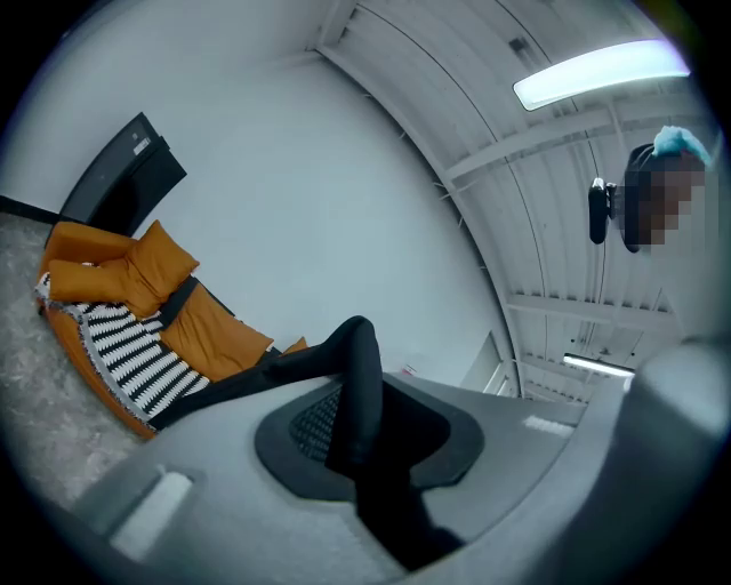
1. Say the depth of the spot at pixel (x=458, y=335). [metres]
Roughly 2.060 metres.
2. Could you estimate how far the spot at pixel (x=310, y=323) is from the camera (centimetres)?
Roughly 123.3 centimetres.
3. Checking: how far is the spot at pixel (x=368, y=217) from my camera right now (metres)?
Roughly 1.392 metres.
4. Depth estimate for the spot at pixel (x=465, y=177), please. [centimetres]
Roughly 153.1 centimetres.
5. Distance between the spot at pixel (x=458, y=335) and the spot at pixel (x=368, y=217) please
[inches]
Roughly 71.5 inches.
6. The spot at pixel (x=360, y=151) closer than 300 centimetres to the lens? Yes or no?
Yes.
